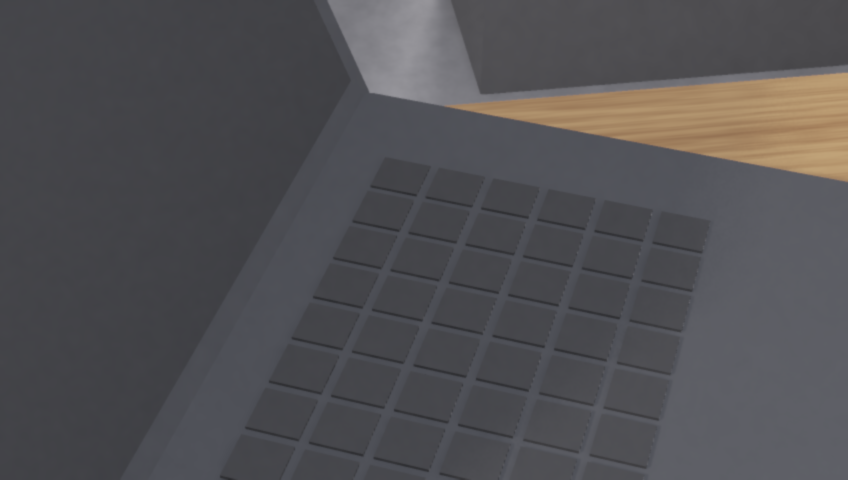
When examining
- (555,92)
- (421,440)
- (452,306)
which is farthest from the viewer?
(555,92)

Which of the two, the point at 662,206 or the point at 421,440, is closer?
the point at 421,440

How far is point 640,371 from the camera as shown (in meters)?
0.484

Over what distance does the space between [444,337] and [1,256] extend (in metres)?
0.142

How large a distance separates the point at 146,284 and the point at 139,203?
0.075 feet

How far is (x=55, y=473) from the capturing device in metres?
0.415

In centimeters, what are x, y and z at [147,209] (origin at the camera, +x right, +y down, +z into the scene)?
(-7.8, -0.9, 46.3)

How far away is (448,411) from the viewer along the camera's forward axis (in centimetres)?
46.9

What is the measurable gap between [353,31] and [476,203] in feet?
5.663

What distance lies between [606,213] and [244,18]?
133 mm

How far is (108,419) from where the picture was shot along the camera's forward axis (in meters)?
0.437

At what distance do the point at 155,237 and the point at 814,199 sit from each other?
8.71 inches

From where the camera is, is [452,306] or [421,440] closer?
[421,440]

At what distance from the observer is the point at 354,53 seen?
7.226 ft

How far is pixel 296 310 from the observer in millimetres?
502

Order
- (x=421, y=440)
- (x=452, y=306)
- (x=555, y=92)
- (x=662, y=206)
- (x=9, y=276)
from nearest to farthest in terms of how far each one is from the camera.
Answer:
(x=9, y=276) < (x=421, y=440) < (x=452, y=306) < (x=662, y=206) < (x=555, y=92)

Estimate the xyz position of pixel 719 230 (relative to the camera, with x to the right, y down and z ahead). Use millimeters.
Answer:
(96, -3, 533)

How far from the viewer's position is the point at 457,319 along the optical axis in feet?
1.634

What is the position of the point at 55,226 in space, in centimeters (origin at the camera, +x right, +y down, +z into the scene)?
(-9.5, -0.4, 42.6)

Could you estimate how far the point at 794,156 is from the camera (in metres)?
0.583

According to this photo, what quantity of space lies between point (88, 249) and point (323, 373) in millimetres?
82

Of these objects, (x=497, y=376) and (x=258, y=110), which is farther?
(x=258, y=110)

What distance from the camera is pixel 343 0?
2.301m
